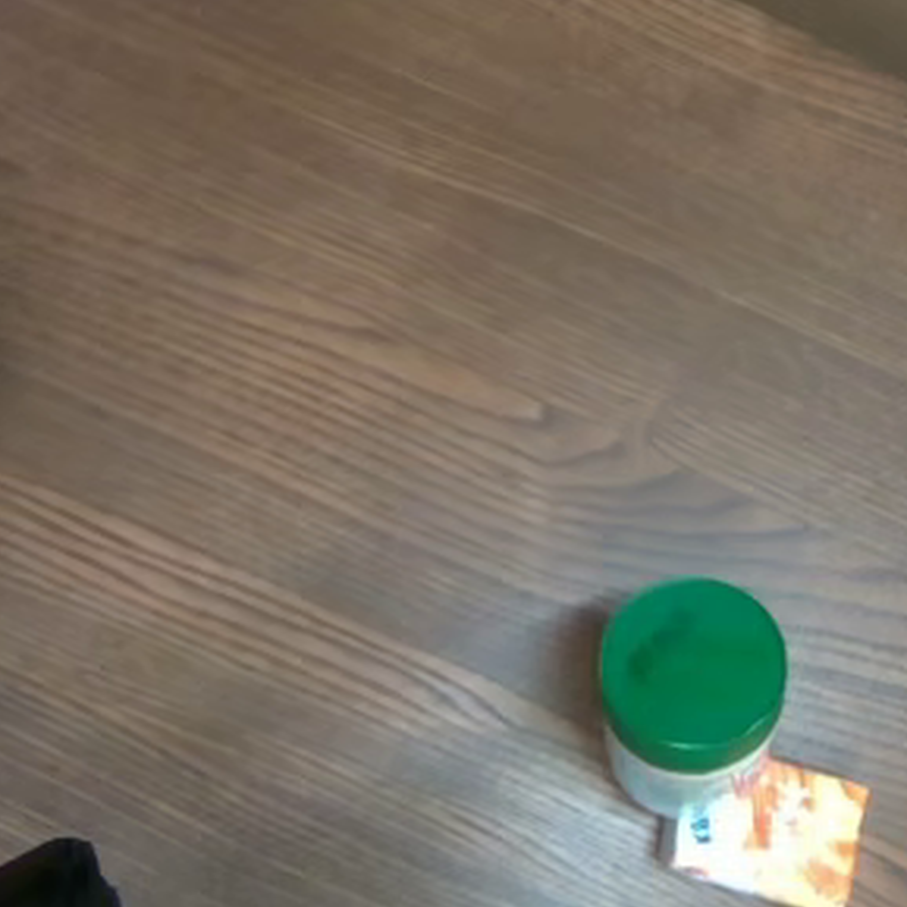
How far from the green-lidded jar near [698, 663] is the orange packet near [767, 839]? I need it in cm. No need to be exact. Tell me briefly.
10 centimeters

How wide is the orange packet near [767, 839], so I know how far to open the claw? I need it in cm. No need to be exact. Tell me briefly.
The orange packet near [767, 839]: about 7 centimeters.

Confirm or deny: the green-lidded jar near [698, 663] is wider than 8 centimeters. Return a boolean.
false

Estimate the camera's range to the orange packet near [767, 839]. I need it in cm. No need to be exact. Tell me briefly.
41 centimeters.

